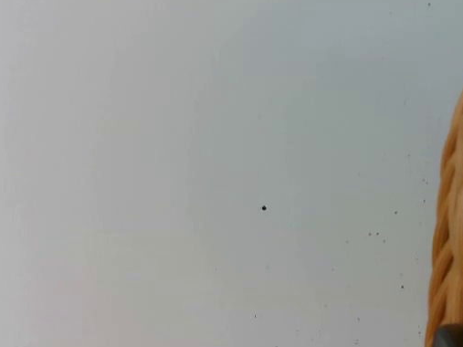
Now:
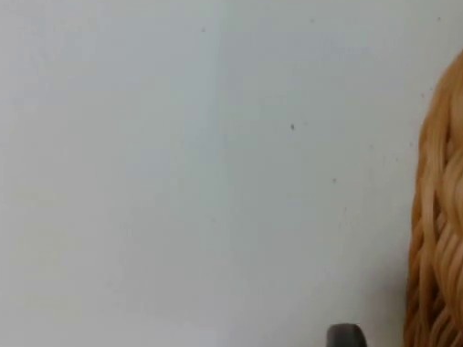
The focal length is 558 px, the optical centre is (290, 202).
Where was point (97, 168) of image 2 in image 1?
[144, 332]
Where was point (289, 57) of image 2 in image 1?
[247, 282]
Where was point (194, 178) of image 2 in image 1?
[192, 341]
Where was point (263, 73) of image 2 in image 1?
[233, 289]
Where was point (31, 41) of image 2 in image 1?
[126, 269]
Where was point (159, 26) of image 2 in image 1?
[185, 265]
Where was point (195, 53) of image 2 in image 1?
[200, 278]
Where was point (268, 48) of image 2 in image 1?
[236, 277]
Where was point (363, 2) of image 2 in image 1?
[287, 257]
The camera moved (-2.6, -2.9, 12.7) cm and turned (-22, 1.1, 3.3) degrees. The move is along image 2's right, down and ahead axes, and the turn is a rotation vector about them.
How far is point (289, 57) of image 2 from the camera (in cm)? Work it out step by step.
Match in image 1: (247, 282)
Lens distortion: small
Without the rotation = (247, 282) rotated by (22, -1.1, -3.3) degrees = (234, 67)
Parallax in x = 234 - 289 = -55 px
Pixels from centre = 234 - 290 = -56 px
Depth = (focal length · move right - pixels from centre · move ahead) / parallax = (558 · (-2.6) - (-56) · 12.7) / (-55) = (-1450.8 - (-711.2)) / (-55) = -739.6 / (-55) = 13.4 cm
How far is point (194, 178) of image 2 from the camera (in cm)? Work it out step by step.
Match in image 1: (192, 341)
Lens distortion: small
Without the rotation = (192, 341) rotated by (22, -1.1, -3.3) degrees = (185, 129)
Parallax in y = 129 - 178 = -49 px
Pixels from centre = 129 - 202 = -73 px
Depth = (focal length · move down - pixels from centre · move ahead) / parallax = (558 · (-2.9) - (-73) · 12.7) / (-49) = (-1618.2 - (-927.1)) / (-49) = -691.1 / (-49) = 14.1 cm
